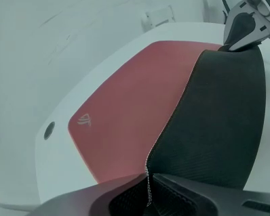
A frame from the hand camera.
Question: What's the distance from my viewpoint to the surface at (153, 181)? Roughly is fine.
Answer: Roughly 3 inches.

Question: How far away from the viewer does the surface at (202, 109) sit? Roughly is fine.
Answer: Roughly 5 inches from the viewpoint.

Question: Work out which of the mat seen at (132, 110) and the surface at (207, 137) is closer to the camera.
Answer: The surface at (207, 137) is in front.

